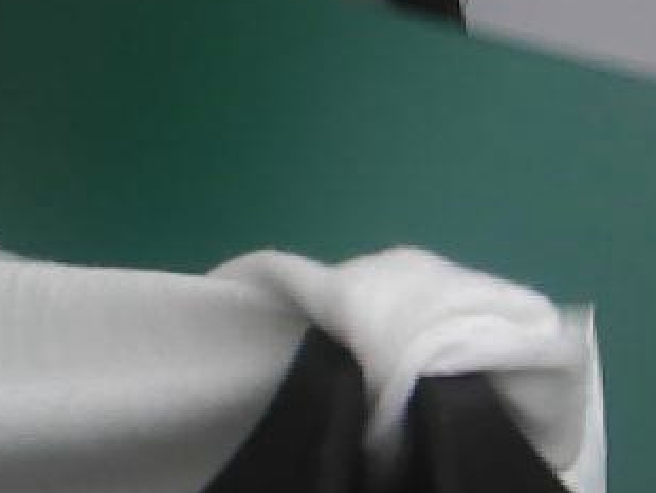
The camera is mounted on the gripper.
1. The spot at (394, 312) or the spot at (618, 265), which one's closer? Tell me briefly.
The spot at (394, 312).
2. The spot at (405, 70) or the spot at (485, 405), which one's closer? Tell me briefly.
The spot at (485, 405).
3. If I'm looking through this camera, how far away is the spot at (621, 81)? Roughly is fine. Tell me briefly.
Close to 67 centimeters.
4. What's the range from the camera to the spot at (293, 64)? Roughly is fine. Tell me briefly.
Depth: 66 centimeters.
